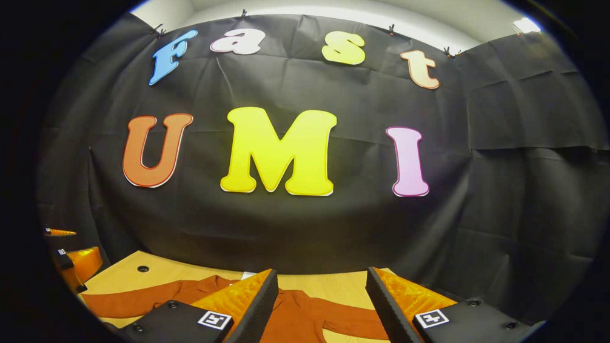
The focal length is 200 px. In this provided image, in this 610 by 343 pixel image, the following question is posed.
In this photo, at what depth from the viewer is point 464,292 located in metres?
0.471

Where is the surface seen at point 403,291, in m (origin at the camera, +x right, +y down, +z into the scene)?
(0.057, 0.081, 0.084)

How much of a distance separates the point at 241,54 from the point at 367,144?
28.50 inches

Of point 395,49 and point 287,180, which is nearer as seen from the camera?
point 287,180

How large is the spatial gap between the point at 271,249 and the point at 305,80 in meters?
0.755

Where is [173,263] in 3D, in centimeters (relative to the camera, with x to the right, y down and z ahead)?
(-54.8, 40.0, 57.1)

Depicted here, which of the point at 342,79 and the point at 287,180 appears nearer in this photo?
the point at 287,180

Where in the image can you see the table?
(116,274)

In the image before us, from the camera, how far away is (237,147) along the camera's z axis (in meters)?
0.631

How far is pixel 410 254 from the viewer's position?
0.699m

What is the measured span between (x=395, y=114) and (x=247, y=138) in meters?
0.619

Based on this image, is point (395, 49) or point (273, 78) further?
point (395, 49)

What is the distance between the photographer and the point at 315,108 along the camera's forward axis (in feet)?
2.313

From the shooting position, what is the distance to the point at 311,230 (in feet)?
2.091

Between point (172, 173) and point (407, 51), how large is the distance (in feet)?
4.532

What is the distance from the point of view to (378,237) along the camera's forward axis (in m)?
0.682

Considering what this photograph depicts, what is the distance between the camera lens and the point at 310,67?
740mm

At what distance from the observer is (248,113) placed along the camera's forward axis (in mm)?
654
